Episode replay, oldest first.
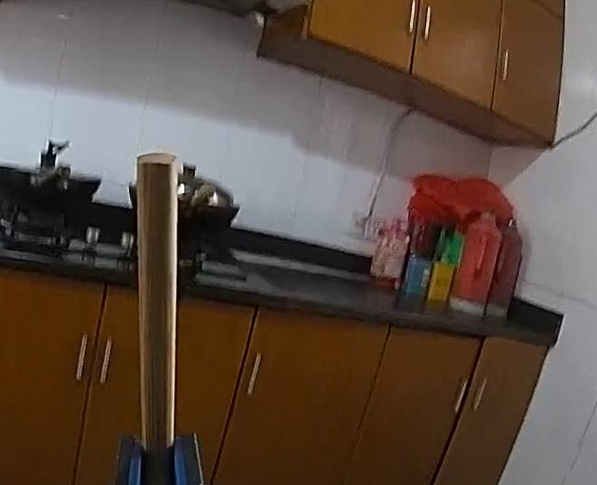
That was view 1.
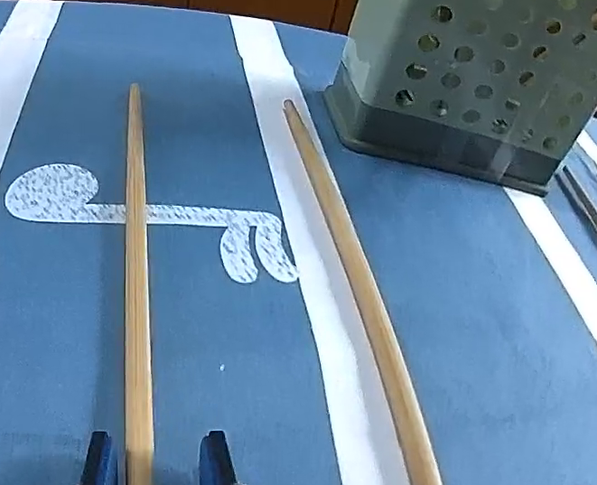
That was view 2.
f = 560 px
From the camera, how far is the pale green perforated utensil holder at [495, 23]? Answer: About 0.22 m
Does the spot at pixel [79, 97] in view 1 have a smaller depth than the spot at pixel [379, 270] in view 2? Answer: No
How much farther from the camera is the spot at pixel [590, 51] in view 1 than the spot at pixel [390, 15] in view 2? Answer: 1.68 m
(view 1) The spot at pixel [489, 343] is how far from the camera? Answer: About 1.74 m
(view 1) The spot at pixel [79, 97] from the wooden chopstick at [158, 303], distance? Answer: About 1.75 m
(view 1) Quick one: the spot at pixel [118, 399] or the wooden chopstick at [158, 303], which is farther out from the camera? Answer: The spot at pixel [118, 399]
